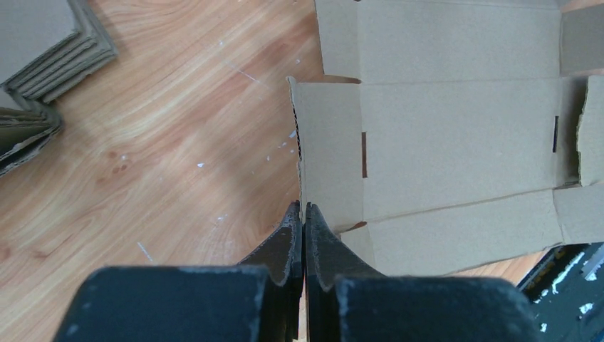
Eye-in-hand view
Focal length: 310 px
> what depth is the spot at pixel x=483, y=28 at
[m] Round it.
Roughly 0.24m from the viewpoint.
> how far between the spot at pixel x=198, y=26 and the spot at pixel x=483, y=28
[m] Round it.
Looks like 0.22m.
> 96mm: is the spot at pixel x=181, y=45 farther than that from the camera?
Yes
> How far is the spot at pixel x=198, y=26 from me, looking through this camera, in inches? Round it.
That's 9in.
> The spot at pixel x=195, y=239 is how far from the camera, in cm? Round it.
Somewhere near 21cm.
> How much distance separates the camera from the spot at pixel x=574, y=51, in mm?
The spot at pixel x=574, y=51 sits about 246mm away.
